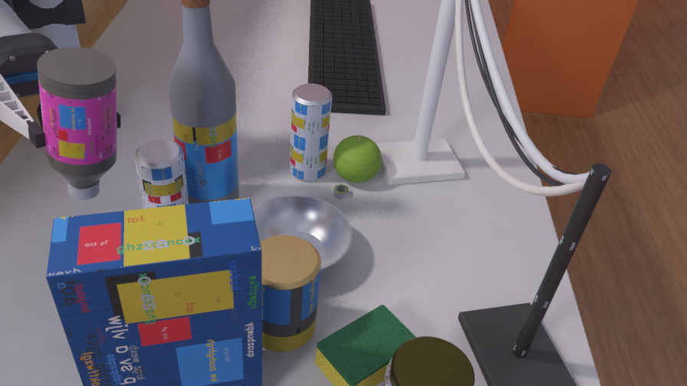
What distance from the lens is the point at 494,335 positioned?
0.690m

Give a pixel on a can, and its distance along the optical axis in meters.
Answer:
[289,292], 0.601 meters

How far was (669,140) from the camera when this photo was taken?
7.179ft

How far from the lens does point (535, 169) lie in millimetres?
609

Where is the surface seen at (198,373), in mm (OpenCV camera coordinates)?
(-133, 165, 567)

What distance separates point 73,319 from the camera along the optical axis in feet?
1.580

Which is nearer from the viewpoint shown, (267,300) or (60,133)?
(60,133)

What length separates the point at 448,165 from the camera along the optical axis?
0.921 metres

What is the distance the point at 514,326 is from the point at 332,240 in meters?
0.240

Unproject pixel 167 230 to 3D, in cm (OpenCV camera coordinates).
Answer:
(-13.9, 3.0, 49.1)

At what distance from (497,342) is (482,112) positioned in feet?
1.628

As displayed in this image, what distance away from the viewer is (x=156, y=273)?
47.1 centimetres

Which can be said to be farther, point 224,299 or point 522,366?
point 522,366

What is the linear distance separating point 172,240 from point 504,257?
471mm

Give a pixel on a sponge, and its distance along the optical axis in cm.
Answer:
(362, 348), 63.7 cm

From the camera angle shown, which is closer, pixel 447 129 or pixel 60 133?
pixel 60 133

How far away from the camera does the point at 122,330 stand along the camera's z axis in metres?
0.503

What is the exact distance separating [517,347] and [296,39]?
77.3cm

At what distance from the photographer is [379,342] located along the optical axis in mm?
644

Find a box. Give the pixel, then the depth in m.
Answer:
(161,295), 0.488 m

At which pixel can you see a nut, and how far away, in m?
(342, 189), 0.875 m
